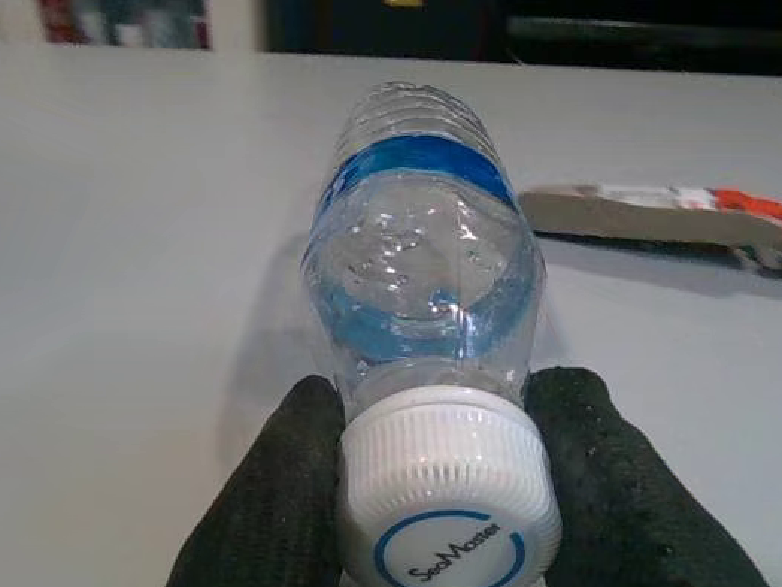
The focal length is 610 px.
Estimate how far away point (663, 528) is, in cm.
6.2
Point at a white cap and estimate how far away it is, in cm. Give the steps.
Pixel: (448, 516)
Opposite edges: (339, 505), (552, 489)
Size in pixels = √((552 - 339)² + (505 - 489)²) = 214 px
Physical size ≈ 2.7 cm
Depth = focal length · physical size / size in pixels = 610 · 2.7 / 214 = 7.7 cm
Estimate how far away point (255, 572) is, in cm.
6.1
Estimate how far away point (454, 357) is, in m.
0.10
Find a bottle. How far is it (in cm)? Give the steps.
Pixel: (421, 268)
Opposite edges: (332, 358), (533, 330)
Size in pixels = √((533 - 332)² + (358 - 330)²) = 203 px
Physical size ≈ 3.8 cm
Depth = focal length · physical size / size in pixels = 610 · 3.8 / 203 = 11.4 cm
